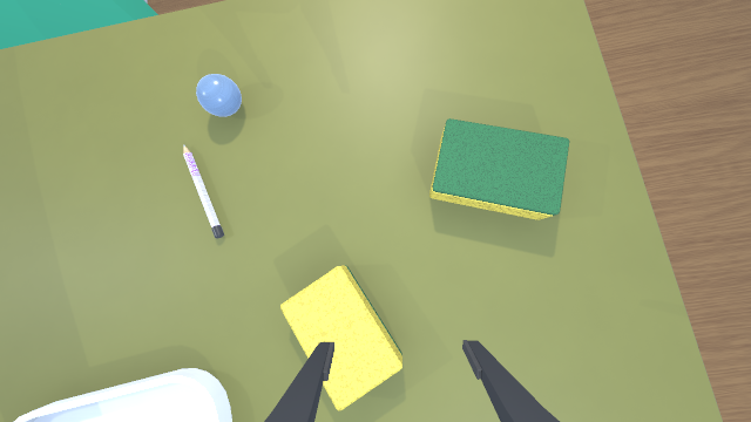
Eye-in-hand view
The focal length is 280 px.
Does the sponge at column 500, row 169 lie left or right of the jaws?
right
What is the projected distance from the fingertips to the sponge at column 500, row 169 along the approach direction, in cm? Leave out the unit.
13.5
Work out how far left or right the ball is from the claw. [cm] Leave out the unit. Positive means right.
-16.9
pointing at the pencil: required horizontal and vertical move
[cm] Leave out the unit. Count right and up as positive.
-19.3, 5.0
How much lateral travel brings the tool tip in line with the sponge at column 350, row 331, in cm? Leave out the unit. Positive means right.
-3.2
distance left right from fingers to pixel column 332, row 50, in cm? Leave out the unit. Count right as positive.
-5.9
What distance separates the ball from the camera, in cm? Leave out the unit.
28.9
